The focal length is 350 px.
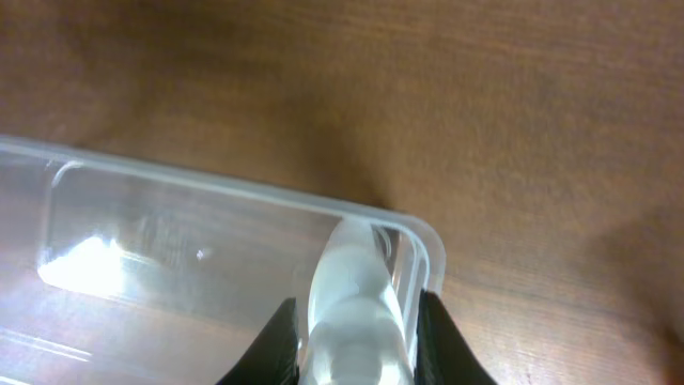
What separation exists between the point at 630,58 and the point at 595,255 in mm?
137

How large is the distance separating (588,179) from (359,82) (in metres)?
0.175

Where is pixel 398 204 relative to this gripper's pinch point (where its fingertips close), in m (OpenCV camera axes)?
(0.044, -0.025, 0.162)

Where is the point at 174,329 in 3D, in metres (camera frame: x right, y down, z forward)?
(-0.134, 0.113, 0.282)

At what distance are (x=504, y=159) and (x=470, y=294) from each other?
0.100 metres

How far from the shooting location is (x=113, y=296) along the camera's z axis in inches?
11.31

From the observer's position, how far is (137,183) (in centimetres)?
28.0

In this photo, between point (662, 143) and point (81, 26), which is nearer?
point (662, 143)

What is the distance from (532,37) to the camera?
241 millimetres

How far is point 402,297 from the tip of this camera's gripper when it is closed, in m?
0.177

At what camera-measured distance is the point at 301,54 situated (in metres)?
0.261

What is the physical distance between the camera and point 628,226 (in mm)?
238

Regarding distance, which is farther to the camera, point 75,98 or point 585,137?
point 75,98

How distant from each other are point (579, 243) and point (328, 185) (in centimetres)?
18.3

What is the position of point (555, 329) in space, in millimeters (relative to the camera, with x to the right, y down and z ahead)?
(155, 99, 246)

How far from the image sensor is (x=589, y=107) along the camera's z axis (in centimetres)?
23.8

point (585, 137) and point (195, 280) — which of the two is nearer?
point (585, 137)

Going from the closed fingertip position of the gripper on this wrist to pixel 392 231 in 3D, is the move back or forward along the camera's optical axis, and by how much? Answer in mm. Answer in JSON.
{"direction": "forward", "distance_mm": 162}

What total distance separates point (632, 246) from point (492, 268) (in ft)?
0.312

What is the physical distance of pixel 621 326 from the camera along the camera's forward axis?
24.1 cm

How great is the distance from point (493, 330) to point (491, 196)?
9.8cm

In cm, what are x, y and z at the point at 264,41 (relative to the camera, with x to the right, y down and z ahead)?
(-5.7, -11.5, 26.4)

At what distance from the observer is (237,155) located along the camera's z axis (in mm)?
270

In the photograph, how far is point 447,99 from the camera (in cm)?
24.9

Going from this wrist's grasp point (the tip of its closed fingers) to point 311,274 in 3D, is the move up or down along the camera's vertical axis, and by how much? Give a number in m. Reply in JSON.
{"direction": "down", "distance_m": 0.029}
